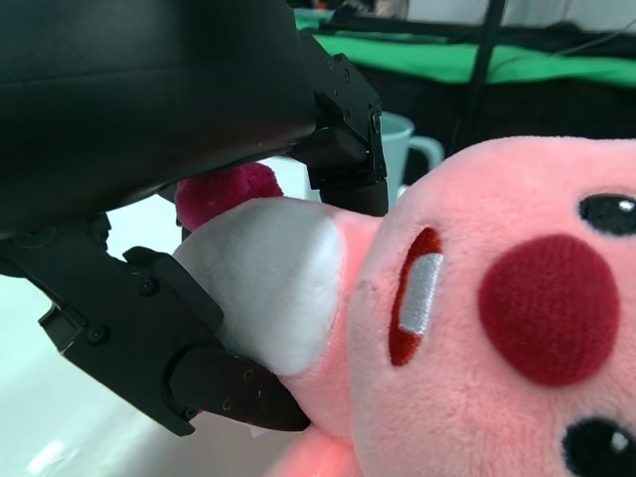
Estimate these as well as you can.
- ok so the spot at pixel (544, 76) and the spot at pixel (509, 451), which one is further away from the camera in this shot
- the spot at pixel (544, 76)
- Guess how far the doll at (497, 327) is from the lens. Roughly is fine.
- approximately 6 cm
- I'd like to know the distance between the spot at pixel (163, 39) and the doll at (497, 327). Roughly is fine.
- approximately 7 cm
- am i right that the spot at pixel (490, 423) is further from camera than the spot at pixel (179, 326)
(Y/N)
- N
